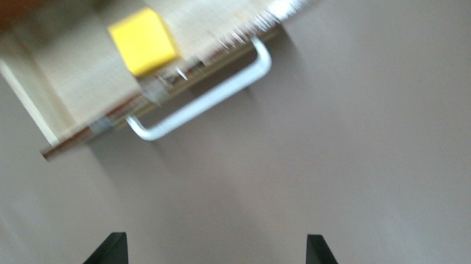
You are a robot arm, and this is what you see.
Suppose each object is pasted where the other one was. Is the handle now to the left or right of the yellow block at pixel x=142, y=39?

Left.

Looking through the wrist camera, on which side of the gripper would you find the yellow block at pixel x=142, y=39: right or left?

Left.

